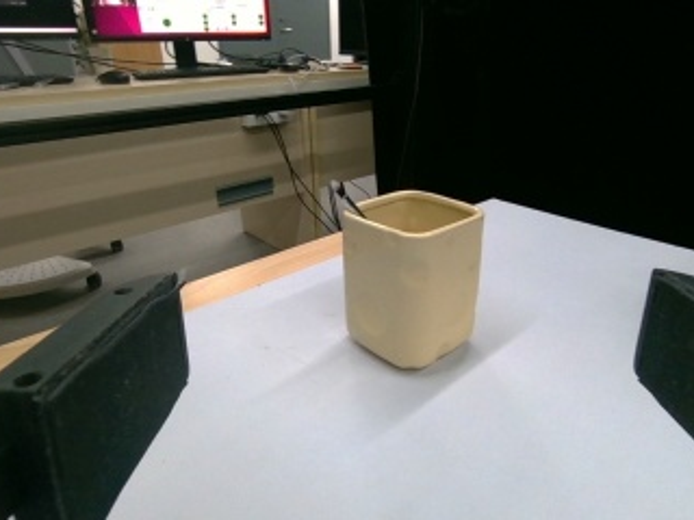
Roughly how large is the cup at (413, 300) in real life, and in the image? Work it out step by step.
Physical size ≈ 13.7 cm
Edge pixels: (413, 191), (413, 367)
Size in the image = 367 − 191 = 176 px
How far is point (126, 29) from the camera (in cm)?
150.7
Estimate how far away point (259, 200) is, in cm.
166.8
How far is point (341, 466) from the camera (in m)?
0.268
